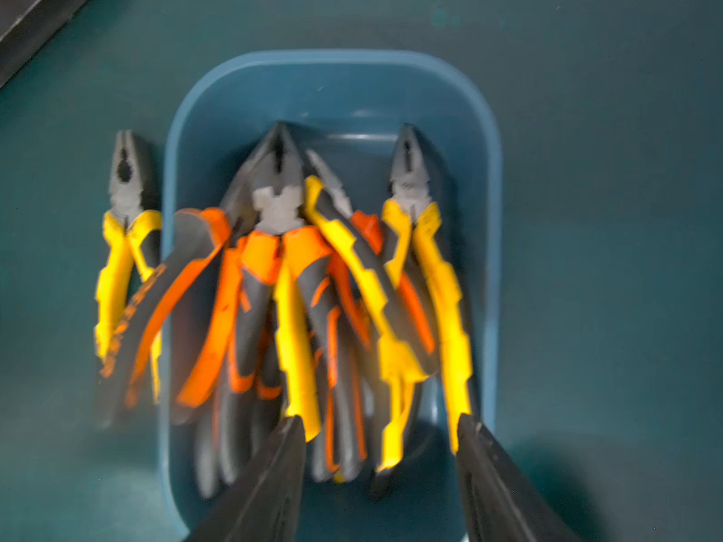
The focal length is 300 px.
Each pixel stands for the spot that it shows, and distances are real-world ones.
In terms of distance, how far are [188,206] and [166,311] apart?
52mm

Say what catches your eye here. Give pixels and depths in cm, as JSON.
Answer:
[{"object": "pliers", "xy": [141, 305], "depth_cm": 13.4}, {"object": "blue storage box", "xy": [333, 60], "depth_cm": 15.6}]

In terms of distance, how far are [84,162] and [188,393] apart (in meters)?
0.20

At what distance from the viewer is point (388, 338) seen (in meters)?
0.14

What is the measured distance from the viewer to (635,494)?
204mm

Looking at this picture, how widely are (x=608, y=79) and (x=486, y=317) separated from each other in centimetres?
19.5

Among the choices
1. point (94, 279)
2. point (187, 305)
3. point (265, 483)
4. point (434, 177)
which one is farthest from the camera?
point (94, 279)

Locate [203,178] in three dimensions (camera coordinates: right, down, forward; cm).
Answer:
(-8.5, -4.7, 16.6)

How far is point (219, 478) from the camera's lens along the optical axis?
16.4cm

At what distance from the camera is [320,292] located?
0.15 meters

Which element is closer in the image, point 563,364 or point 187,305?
point 187,305

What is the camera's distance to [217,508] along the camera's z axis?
63 mm

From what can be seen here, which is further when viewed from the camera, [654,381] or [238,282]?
[654,381]

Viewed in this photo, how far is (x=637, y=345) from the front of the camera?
20.4 cm

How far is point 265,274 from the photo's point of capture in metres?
0.16

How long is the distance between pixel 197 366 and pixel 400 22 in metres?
0.25

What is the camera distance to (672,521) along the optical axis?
0.20m

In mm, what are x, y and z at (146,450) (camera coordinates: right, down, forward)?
(-160, 125, 234)
